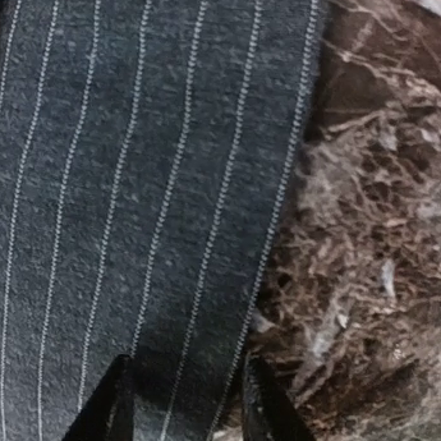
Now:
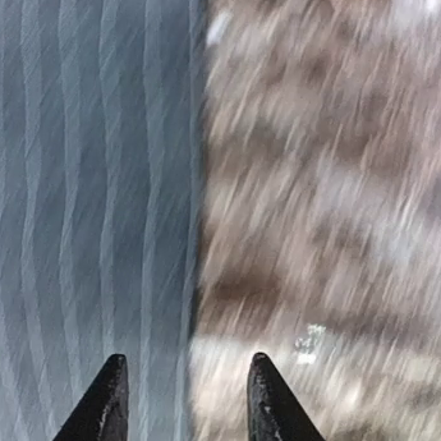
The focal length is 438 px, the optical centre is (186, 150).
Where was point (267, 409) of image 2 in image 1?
on the gripper
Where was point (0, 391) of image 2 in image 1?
out of view
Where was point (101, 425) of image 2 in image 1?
on the gripper
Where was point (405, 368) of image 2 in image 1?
out of view
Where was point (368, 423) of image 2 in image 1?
out of view
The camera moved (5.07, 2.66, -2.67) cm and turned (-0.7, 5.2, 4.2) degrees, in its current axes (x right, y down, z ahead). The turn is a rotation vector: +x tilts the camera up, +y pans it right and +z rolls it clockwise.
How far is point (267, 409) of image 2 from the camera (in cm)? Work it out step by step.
In image 1: it moves with the camera, so can't triangulate
Depth ≈ 6.9 cm
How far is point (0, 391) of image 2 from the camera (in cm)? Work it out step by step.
In image 1: out of view, so can't triangulate
Depth ≈ 13.2 cm
